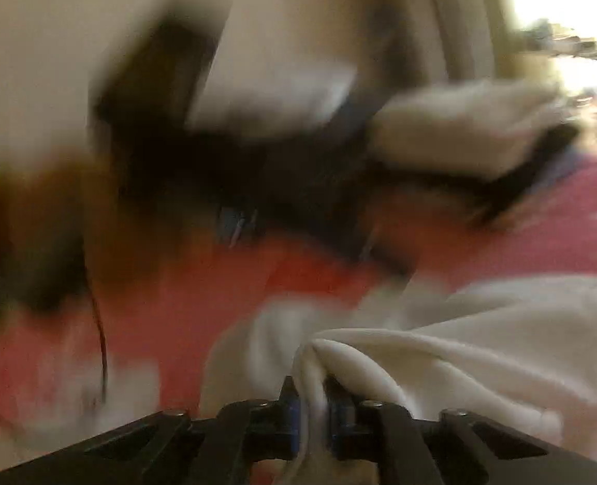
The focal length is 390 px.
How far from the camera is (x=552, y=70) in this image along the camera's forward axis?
1770mm

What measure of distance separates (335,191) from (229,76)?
42.86 inches

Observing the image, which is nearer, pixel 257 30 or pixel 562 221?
pixel 562 221

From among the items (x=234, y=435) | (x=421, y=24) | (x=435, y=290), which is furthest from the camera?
(x=421, y=24)

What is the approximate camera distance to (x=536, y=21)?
5.331ft

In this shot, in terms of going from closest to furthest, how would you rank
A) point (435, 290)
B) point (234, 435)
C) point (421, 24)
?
1. point (234, 435)
2. point (435, 290)
3. point (421, 24)

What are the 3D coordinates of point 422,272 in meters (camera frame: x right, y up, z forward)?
(0.135, -0.030, 0.404)

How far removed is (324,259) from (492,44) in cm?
174.1

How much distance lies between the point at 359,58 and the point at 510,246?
4.990 feet

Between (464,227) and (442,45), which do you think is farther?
(442,45)

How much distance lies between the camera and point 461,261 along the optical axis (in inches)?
15.57

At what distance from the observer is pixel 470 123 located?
39.2cm

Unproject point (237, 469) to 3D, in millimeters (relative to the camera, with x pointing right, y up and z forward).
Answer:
(-12, -43, 64)

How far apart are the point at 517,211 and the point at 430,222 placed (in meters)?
0.12

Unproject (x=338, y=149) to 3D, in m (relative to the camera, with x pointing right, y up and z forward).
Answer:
(0.055, 0.131, 0.533)

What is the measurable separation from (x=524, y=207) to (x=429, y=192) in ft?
0.42

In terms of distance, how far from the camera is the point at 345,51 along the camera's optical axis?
1604 mm

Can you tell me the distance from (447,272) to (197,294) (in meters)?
0.33

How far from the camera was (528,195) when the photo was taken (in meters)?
0.44

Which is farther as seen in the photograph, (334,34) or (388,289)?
(334,34)

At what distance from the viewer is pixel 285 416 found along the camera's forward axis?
94 mm

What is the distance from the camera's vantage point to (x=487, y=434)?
7.4cm

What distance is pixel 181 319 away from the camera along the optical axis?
1.573ft
